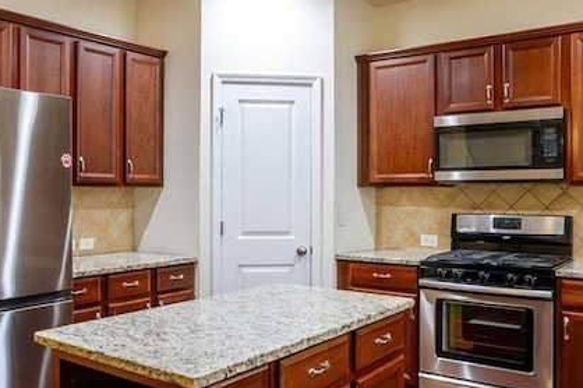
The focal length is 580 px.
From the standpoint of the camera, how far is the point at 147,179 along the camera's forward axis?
3950 mm

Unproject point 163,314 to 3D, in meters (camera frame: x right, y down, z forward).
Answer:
(-0.46, 0.44, 2.07)

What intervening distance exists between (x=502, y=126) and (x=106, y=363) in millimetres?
3007

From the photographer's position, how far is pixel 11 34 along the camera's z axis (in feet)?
10.4

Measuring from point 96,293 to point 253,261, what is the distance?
3.64 feet

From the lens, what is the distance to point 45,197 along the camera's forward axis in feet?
8.81

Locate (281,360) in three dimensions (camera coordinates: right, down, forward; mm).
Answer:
(-31, 480, 1667)

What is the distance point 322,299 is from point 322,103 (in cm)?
195

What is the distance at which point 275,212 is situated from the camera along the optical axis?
13.0ft

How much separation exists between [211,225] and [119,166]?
72 cm

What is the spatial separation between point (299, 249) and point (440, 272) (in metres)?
0.91

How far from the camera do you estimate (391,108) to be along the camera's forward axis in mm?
4204

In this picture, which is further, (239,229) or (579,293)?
(239,229)

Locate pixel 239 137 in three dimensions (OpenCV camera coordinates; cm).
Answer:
(-35, -38, 392)

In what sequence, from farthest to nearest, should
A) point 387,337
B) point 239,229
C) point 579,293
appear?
point 239,229 → point 579,293 → point 387,337

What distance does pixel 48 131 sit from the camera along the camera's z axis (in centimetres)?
272

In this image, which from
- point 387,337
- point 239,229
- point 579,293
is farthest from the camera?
point 239,229

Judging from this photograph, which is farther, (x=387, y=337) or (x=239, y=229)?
(x=239, y=229)

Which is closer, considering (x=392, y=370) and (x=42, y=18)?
(x=392, y=370)

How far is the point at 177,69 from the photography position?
4.02 m

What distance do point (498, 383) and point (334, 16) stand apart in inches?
100

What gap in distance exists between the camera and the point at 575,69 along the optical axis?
11.9 ft

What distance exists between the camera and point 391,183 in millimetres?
4213
